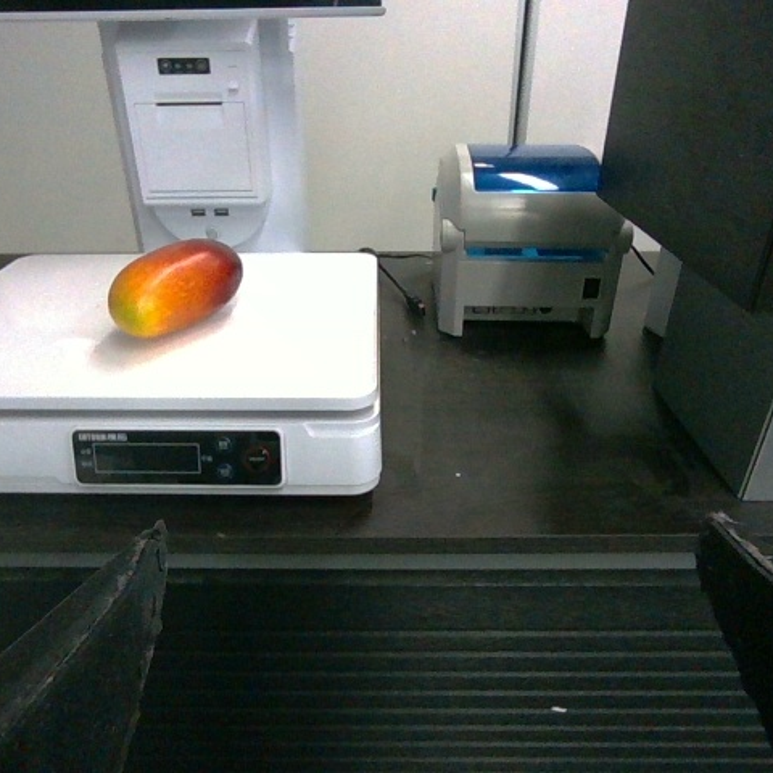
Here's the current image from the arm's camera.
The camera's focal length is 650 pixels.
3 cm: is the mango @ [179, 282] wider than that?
yes
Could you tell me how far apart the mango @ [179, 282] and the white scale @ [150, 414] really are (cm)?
10 cm
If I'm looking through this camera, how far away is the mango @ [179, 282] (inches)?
18 in
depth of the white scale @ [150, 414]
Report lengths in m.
0.40 m
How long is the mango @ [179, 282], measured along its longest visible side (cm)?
10 cm
